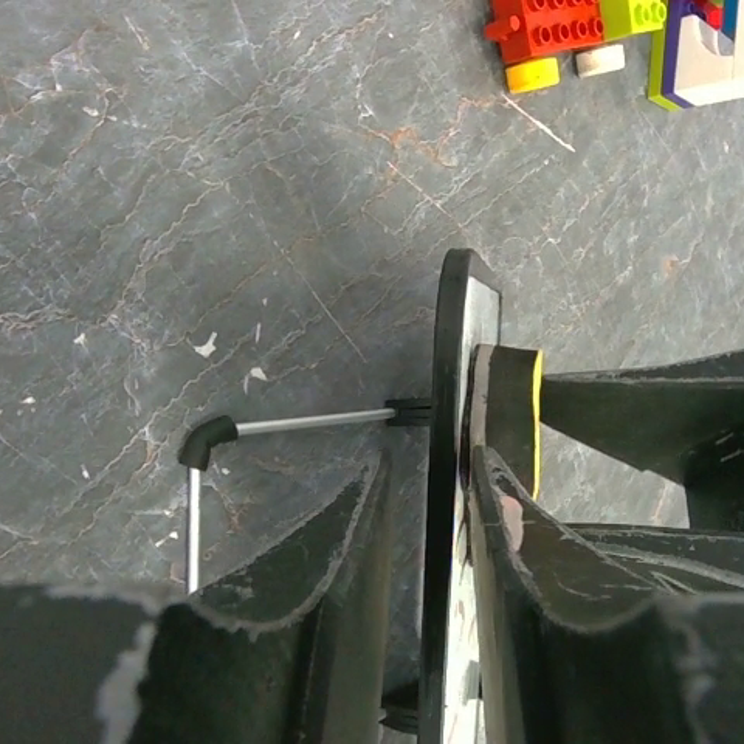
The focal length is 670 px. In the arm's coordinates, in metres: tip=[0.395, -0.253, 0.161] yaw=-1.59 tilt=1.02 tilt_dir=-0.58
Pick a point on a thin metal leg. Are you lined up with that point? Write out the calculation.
Thin metal leg: at (192, 473)
Going straight down, the gripper lands at: (185, 400)
Gap right in the image: about 0.002 m
Gap up in the image: about -0.029 m
Image right, in the arm's axes = (cos(yaw), sin(yaw)) = (cos(-1.59), sin(-1.59)) = (-0.019, -1.000)
Image up, in the arm's axes = (-sin(yaw), cos(yaw)) = (1.000, -0.019)
Move = gap right * image right + gap up * image up = 0.002 * (-0.019, -1.000) + (-0.029) * (1.000, -0.019) = (-0.029, -0.001) m
Goal = tip + move = (0.395, -0.253) + (-0.029, -0.001) = (0.366, -0.254) m
Length of the move = sqrt((-0.029)^2 + (-0.001)^2) = 0.029 m
Lined up (within 0.02 m)? 0.029 >= 0.02, so no
